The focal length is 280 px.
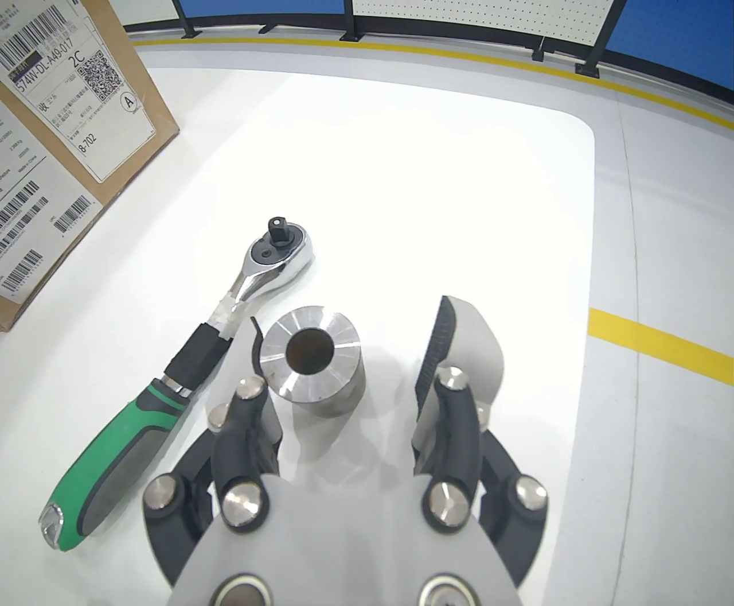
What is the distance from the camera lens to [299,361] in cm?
10.4

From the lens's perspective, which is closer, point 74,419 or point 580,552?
point 74,419

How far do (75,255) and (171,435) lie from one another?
7.06 inches

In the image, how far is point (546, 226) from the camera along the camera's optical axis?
0.18 meters

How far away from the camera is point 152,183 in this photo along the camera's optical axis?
0.775ft

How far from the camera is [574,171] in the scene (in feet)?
0.65

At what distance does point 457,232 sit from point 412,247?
33 millimetres

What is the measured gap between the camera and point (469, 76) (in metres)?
1.46

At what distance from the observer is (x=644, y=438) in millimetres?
641

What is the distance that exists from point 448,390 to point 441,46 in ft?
7.61

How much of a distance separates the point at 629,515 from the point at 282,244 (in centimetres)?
93.7

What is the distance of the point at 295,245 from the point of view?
16.5 centimetres

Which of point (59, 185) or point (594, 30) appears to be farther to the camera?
point (594, 30)

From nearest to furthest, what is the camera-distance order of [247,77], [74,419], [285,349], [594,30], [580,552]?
[285,349] < [74,419] < [247,77] < [580,552] < [594,30]

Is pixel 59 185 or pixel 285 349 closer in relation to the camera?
pixel 285 349

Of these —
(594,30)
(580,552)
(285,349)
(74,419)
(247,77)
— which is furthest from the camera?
(594,30)

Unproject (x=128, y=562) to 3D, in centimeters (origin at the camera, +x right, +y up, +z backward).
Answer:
(-10.8, -12.2, -11.9)

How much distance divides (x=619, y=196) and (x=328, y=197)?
134.7 centimetres

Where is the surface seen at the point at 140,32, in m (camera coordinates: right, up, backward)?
(-1.977, 2.450, -2.221)

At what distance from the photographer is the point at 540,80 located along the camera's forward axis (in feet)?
4.62

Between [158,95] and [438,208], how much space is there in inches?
10.43

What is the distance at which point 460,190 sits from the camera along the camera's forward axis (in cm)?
19.9

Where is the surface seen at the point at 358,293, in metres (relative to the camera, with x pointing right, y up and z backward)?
(-0.001, 0.004, -0.170)
